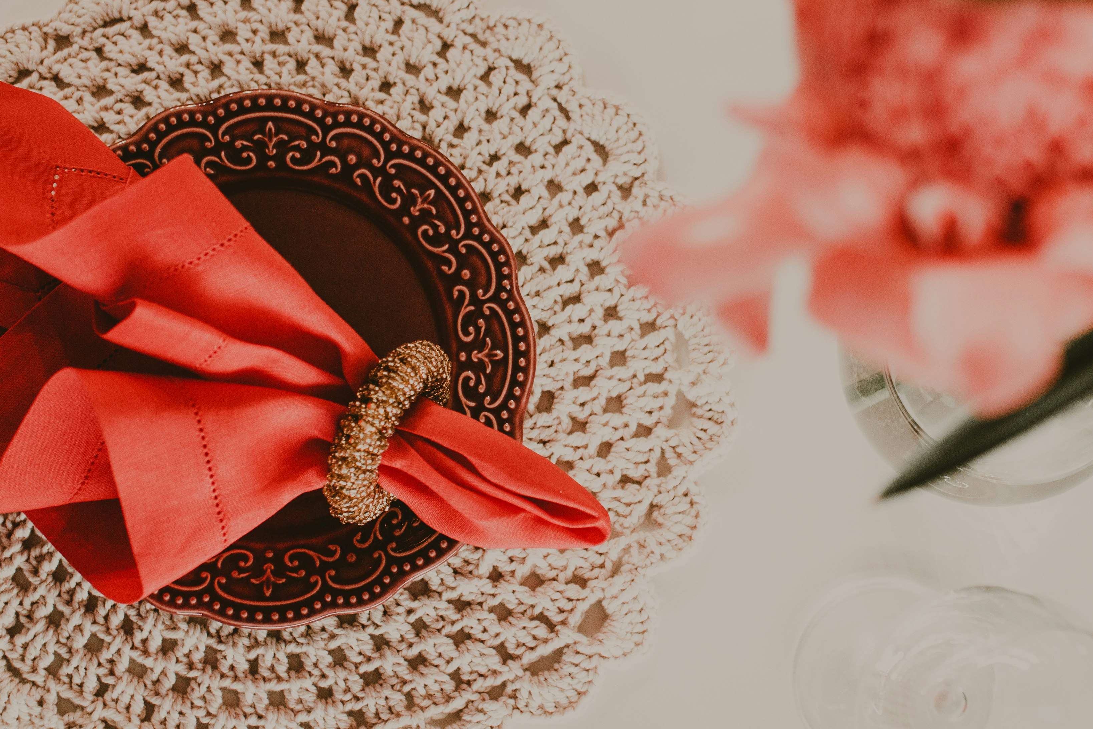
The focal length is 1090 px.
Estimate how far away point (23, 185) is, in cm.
35.7
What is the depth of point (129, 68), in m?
0.448
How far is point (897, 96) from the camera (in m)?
0.215
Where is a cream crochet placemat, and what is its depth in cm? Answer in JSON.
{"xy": [448, 616], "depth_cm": 43.5}
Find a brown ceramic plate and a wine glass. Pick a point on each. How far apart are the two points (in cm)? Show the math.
Brown ceramic plate: pixel (382, 290), depth ≈ 40.6 cm
Wine glass: pixel (986, 715), depth ≈ 43.0 cm
Gap across the image ≈ 28.7 cm
Depth gap = 43.0 - 40.6 = 2.4 cm
Total distance = √(gap across the image² + depth gap²) = √(28.7² + 2.4²) = 28.8 cm
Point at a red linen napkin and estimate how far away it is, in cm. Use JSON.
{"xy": [161, 371], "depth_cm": 37.3}
